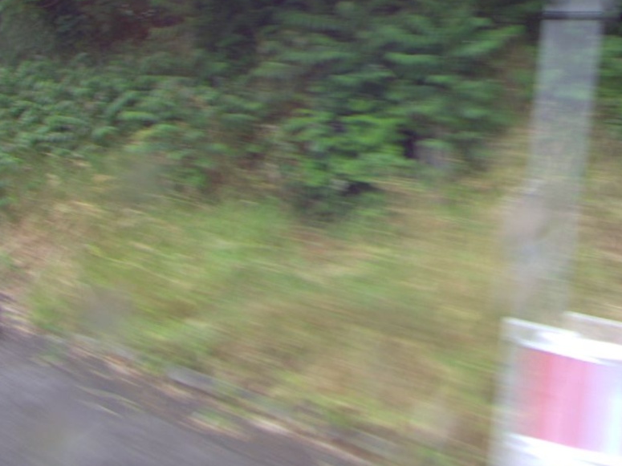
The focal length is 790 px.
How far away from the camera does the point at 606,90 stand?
23.4ft

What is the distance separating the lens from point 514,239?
5188mm

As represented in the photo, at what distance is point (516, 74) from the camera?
7.66m

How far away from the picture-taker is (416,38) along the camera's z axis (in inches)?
317

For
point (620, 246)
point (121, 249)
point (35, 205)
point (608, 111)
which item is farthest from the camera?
point (35, 205)

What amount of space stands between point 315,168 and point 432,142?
45.1 inches

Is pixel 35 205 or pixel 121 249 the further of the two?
pixel 35 205

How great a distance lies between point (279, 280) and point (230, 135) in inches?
151

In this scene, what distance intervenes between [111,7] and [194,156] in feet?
16.5

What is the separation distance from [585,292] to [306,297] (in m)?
1.85

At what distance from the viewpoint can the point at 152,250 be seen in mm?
5923

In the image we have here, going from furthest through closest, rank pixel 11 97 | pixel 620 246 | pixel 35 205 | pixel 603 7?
pixel 11 97 > pixel 35 205 > pixel 620 246 > pixel 603 7

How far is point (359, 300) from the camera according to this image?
15.3 ft

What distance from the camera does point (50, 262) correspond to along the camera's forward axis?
6886 mm

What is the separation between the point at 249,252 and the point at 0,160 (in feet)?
12.4

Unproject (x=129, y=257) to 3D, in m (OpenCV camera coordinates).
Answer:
(-1.22, 0.15, 5.55)

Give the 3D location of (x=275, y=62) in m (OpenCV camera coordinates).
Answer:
(-0.39, -1.84, 8.81)

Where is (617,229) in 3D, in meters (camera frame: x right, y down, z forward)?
(2.36, -0.02, 5.92)

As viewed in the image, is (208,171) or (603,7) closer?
(603,7)

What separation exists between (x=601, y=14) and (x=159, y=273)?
357cm

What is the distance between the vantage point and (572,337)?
4508 millimetres

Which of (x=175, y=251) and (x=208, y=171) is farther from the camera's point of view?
(x=208, y=171)

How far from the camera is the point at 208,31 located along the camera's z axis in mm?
9536
